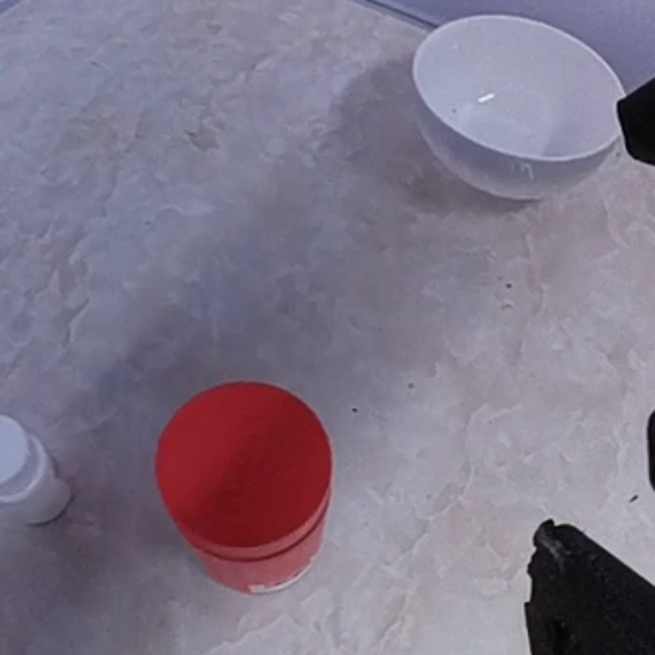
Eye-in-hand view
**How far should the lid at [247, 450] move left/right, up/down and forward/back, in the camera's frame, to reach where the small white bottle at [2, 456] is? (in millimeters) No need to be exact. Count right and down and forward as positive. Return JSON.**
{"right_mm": -92, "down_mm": 23, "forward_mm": 55}

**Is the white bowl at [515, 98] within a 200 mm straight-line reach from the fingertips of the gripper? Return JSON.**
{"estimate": false}

